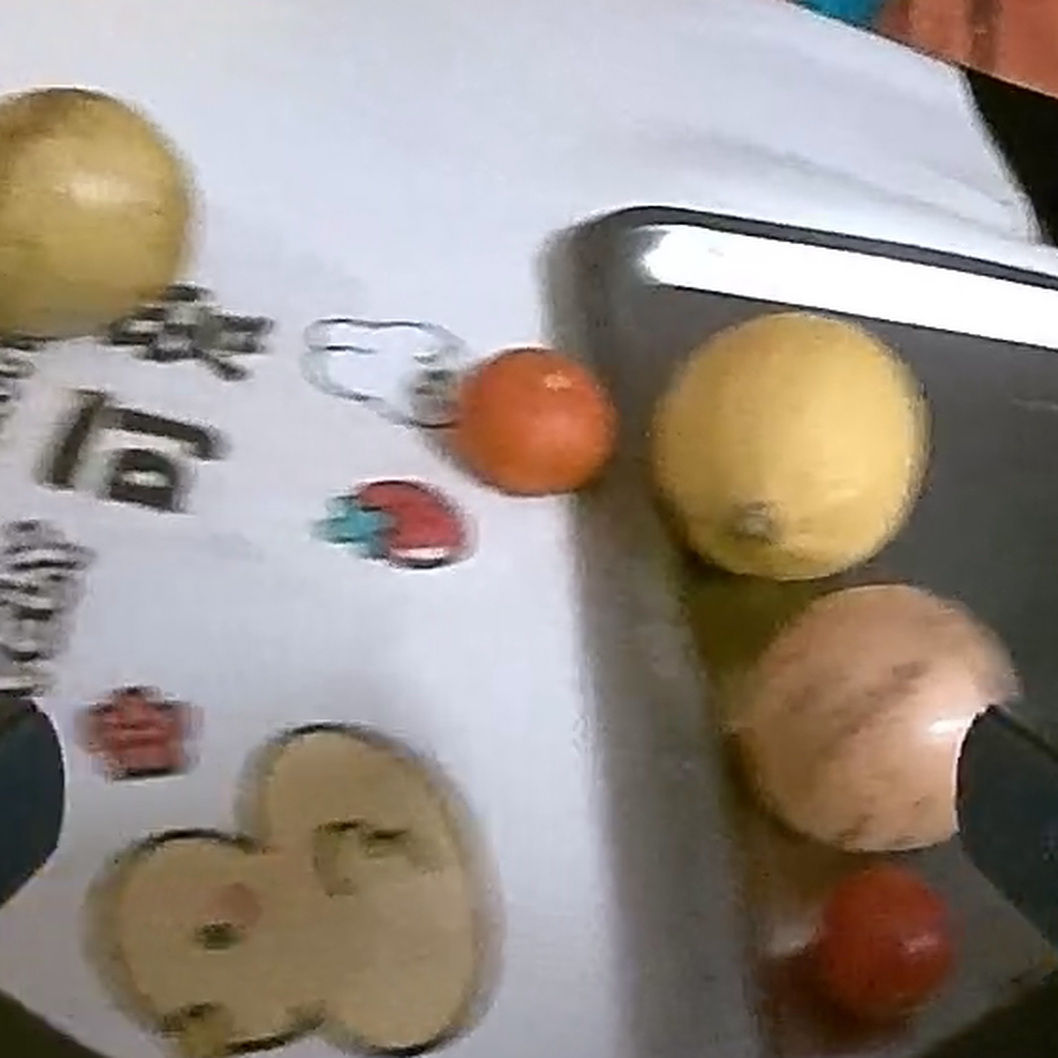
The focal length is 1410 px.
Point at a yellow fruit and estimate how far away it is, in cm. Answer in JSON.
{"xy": [784, 450], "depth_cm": 27.2}
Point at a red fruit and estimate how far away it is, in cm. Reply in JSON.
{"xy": [879, 945], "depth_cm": 20.7}
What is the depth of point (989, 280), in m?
0.414
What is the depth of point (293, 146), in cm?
39.7
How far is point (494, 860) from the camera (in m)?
0.222
